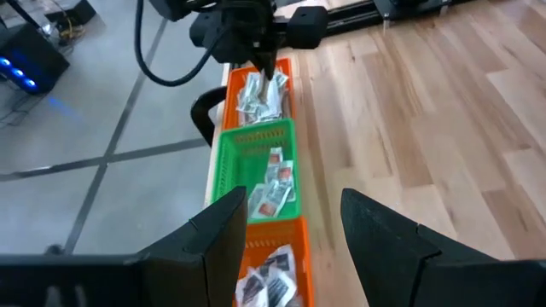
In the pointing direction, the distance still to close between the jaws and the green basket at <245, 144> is 31 centimeters.
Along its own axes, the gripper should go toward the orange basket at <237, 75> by 8 centimeters to the left and 2 centimeters up.
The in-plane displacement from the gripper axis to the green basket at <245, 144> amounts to 6 centimeters to the left and 7 centimeters down.
